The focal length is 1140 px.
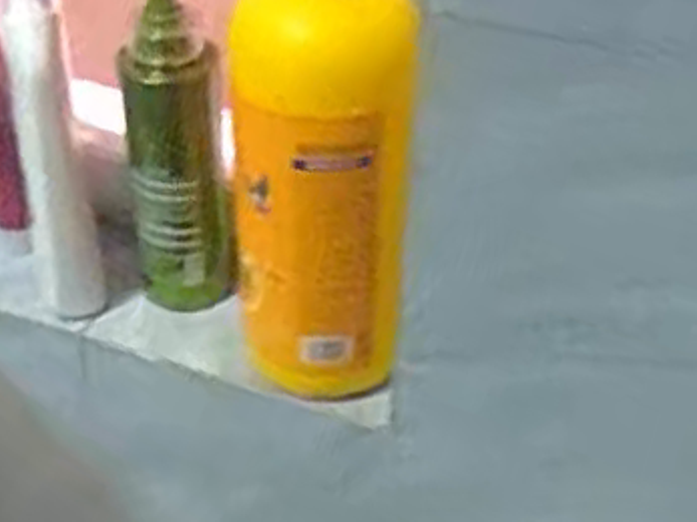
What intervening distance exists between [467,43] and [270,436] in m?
0.320

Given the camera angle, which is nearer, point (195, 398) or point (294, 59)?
point (294, 59)

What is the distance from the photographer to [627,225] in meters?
0.513

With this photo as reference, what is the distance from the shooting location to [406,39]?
0.505 meters

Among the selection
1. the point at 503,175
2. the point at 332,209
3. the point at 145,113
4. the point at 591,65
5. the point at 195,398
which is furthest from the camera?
the point at 195,398

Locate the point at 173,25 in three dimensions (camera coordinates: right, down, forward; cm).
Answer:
(-9.6, -12.9, 61.8)

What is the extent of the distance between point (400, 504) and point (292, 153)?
0.256m

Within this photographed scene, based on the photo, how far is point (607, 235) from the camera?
521 mm

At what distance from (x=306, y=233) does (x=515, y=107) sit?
14.9 centimetres

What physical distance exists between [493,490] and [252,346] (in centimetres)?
16.5

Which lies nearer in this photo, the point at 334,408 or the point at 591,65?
the point at 591,65

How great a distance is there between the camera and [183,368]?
71.0 centimetres

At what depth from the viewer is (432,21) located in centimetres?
49.1

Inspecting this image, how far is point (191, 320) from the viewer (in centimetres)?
72.4

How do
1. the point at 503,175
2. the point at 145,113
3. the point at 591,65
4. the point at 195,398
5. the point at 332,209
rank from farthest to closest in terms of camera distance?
the point at 195,398, the point at 145,113, the point at 332,209, the point at 503,175, the point at 591,65

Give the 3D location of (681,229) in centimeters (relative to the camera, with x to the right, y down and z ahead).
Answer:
(14.6, -1.4, 50.1)

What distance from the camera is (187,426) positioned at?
0.744 metres

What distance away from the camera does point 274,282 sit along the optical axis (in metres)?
0.628

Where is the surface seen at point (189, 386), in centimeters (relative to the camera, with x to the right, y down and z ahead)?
(-10.1, 7.9, 71.6)

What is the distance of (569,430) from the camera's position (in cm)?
60.5

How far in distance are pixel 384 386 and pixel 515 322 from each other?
0.111 m

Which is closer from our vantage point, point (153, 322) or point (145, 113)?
point (145, 113)

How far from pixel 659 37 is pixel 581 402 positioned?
210 mm
